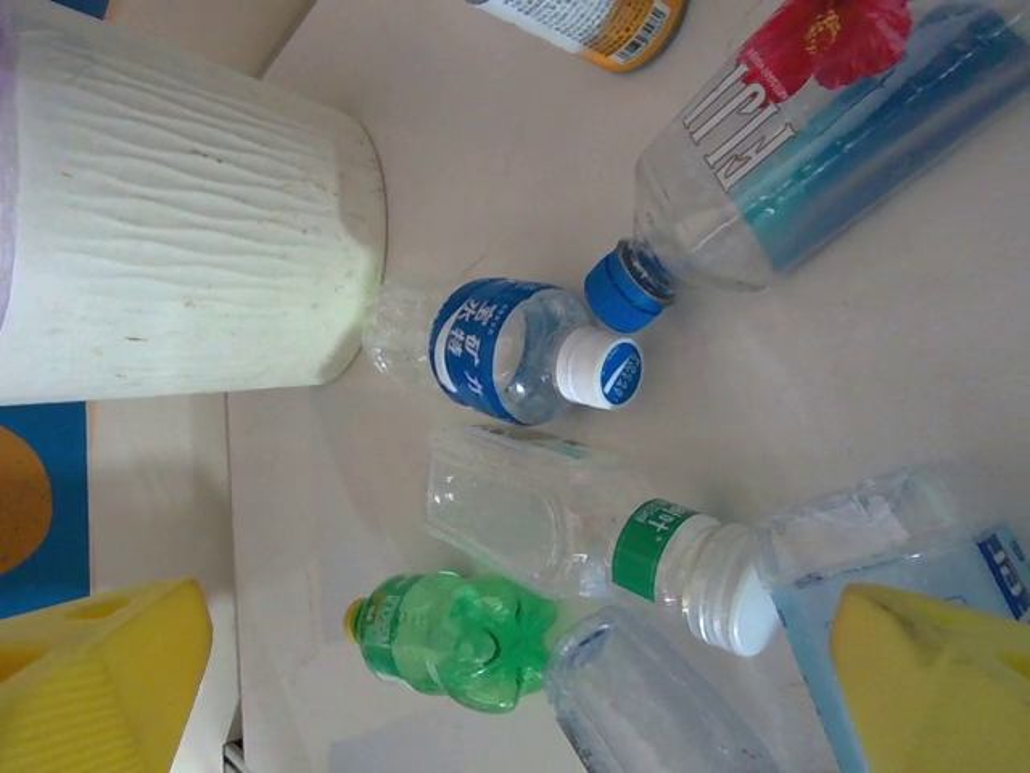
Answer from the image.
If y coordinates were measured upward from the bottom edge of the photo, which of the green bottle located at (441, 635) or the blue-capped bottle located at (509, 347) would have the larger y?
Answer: the blue-capped bottle
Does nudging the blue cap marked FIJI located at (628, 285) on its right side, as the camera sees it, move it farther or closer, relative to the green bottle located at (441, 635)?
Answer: closer
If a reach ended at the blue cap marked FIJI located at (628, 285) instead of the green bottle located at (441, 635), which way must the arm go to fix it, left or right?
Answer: left
